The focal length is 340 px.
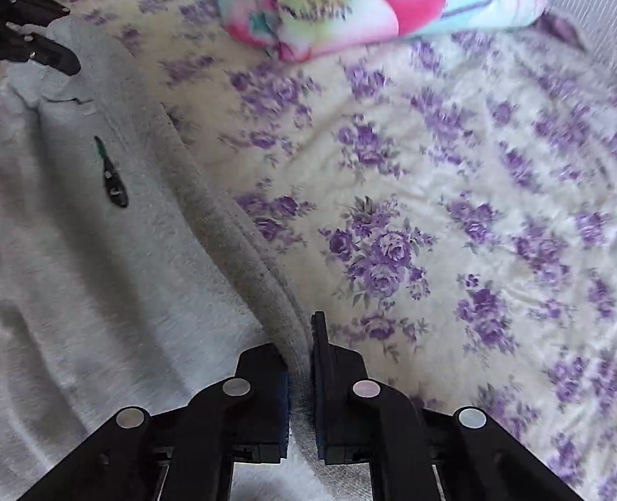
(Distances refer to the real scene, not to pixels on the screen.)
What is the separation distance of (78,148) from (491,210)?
0.995ft

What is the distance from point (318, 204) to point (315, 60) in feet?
0.46

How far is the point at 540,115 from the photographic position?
0.954 feet

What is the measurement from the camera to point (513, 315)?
0.21m

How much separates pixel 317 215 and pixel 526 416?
202mm

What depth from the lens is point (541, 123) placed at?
286 mm

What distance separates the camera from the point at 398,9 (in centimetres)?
25.6

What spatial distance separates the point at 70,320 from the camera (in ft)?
0.50

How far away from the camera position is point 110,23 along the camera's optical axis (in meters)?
0.26

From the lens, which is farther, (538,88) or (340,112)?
(538,88)

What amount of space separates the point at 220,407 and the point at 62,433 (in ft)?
0.45

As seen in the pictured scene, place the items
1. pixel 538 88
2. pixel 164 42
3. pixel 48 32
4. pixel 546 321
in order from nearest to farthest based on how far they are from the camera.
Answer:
pixel 48 32
pixel 546 321
pixel 164 42
pixel 538 88

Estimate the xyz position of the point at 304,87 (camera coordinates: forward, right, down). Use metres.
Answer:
(0.252, -0.003, -0.129)

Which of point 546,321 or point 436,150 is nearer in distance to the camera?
point 546,321

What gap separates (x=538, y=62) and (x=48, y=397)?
563 millimetres

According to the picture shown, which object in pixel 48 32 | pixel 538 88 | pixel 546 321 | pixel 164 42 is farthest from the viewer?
pixel 538 88

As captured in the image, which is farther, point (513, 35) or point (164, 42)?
point (513, 35)

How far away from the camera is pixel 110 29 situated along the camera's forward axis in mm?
256

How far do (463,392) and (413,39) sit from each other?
33.2 cm

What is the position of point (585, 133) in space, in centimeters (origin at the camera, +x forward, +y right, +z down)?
(27.7, 31.2, -12.6)

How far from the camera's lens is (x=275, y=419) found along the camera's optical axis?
0.07 meters

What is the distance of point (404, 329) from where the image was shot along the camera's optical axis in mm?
198

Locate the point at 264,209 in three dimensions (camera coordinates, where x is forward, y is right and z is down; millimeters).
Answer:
(213, -28, -25)
